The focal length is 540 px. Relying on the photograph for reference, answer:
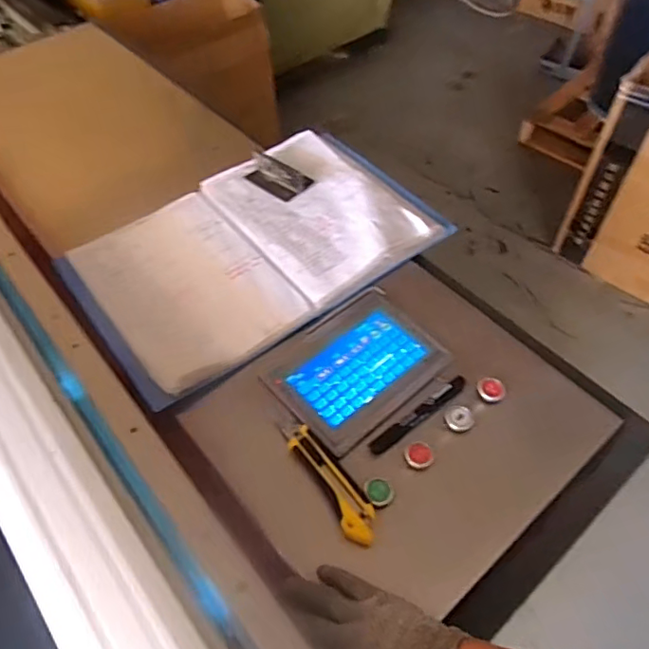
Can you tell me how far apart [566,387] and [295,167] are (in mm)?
510

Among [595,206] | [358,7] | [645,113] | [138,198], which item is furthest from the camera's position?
[358,7]

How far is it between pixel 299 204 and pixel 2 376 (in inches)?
18.00

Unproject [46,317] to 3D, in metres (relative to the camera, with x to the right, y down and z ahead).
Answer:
(-0.297, -0.008, 0.572)

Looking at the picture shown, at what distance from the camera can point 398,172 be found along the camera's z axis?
1.96 metres

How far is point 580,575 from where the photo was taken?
131.8 cm

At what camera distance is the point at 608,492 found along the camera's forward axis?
23.40 inches

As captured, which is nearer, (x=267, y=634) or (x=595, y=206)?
(x=267, y=634)

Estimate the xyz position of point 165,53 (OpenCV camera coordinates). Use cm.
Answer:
(-52.0, -88.6, 175.2)

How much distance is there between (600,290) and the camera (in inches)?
66.78

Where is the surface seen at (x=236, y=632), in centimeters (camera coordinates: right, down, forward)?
(-6.4, 22.3, 38.8)

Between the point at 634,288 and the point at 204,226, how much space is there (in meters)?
1.41

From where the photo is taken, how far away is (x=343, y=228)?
29.68 inches

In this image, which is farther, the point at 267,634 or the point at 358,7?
the point at 358,7

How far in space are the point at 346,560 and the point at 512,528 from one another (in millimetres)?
183

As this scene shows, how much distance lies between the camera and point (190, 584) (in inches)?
15.87

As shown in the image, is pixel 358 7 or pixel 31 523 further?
pixel 358 7

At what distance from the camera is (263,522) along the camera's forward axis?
55.2 centimetres

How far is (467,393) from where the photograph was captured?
24.37 inches

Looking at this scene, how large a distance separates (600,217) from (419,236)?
1.08 meters

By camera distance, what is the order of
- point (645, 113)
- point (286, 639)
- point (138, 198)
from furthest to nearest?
point (645, 113) → point (138, 198) → point (286, 639)

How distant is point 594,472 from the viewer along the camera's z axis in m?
0.60

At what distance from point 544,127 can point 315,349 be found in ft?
6.08
